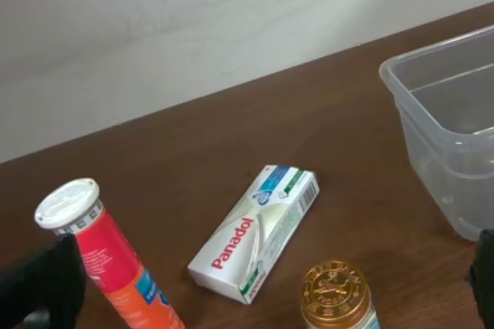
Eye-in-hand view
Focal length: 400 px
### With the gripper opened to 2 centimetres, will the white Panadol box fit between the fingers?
Nope

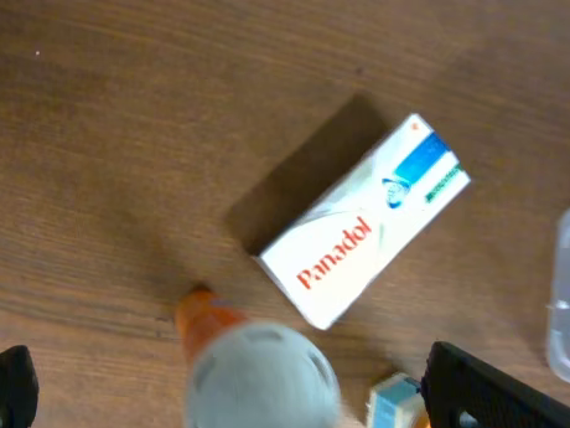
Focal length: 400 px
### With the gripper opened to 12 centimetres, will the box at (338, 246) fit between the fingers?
Yep

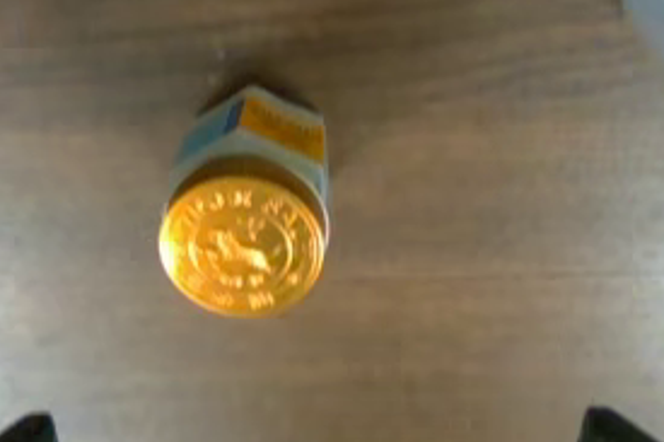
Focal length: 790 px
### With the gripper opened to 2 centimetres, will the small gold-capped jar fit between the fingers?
Nope

